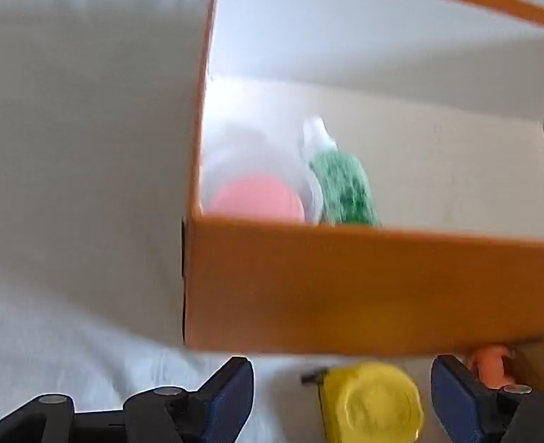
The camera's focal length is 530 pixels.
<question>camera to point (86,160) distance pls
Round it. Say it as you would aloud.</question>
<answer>Thirty-one centimetres.</answer>
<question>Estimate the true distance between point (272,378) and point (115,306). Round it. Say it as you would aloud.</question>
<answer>Nine centimetres.</answer>
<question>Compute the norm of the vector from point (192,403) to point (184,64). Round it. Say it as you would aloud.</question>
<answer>Thirty-two centimetres.</answer>
